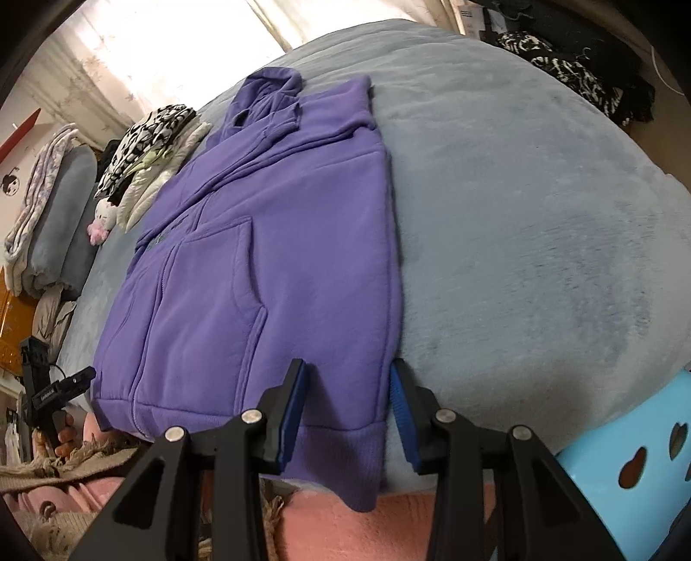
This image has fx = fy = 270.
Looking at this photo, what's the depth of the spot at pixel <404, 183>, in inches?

Somewhere near 7.8in.

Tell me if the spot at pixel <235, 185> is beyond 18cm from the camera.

yes

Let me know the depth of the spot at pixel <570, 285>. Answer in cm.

9.9cm, roughly.

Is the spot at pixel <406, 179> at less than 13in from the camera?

yes

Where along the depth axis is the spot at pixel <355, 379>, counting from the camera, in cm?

11.7cm from the camera.

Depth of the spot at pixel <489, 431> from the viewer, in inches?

I'd say 2.7in.

